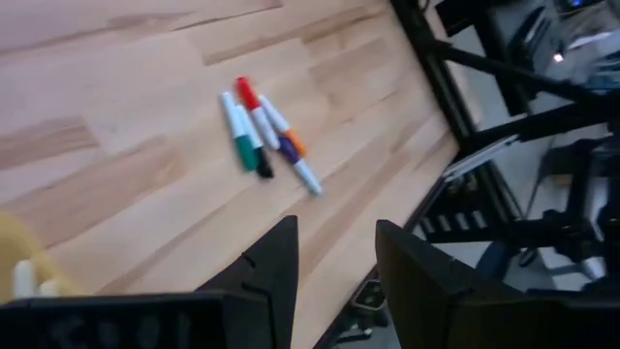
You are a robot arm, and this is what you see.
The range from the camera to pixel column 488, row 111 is 75.6 centimetres.
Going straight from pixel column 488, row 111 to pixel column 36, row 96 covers 82.8 centimetres.
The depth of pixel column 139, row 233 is 26.4 centimetres.
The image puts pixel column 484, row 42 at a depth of 82.1 centimetres.
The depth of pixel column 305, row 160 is 39.0 centimetres.
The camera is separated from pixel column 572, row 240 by 59.6 centimetres.
